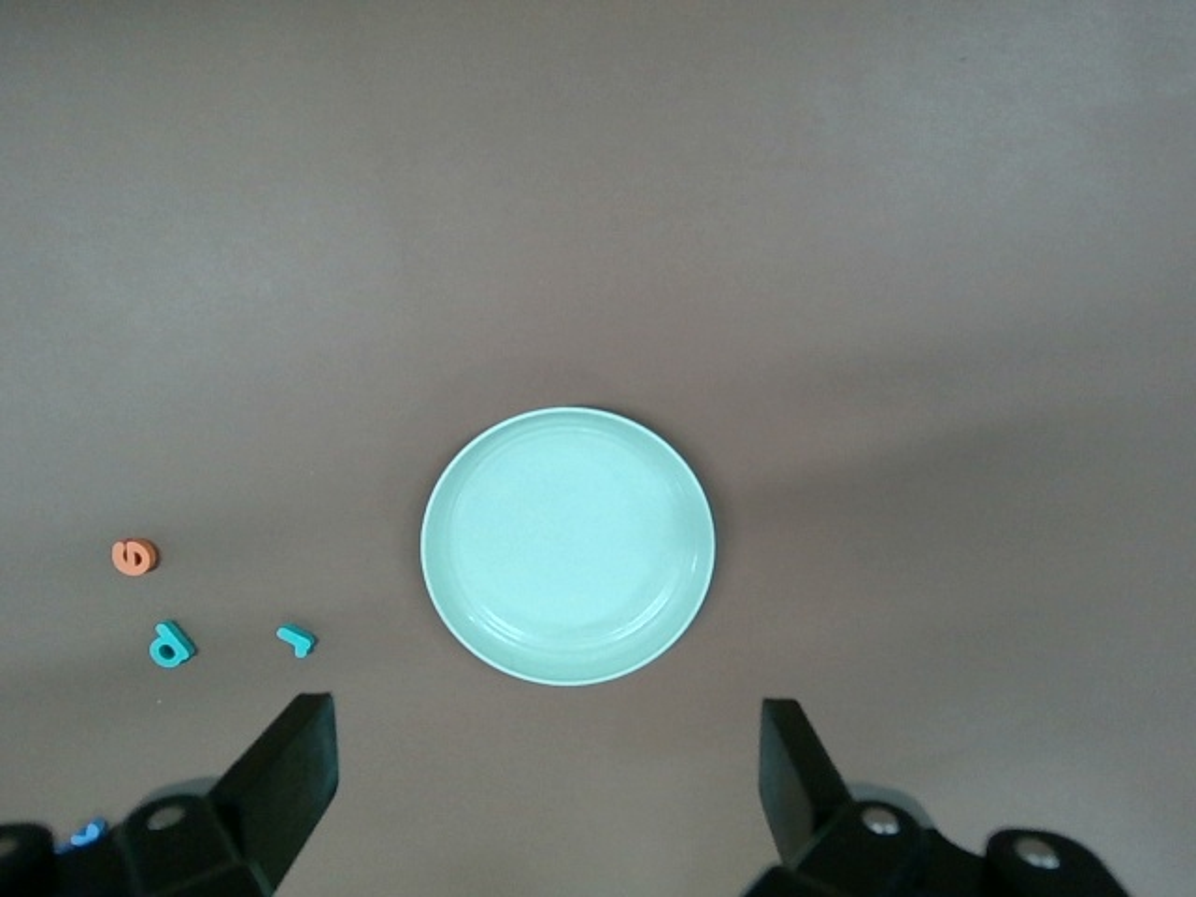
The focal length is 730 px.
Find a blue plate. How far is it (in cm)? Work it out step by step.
Position in the image: (567, 546)
Opposite edges: (467, 647), (668, 446)
Size in the image = √((668 - 467)² + (647 - 446)²) = 284 px
Actual size ≈ 19.8 cm
Depth = focal length × actual size / size in the image = 730 × 19.8 / 284 = 50.9 cm
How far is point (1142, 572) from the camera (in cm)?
53.0
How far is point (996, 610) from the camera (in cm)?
53.4
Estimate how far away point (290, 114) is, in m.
0.448
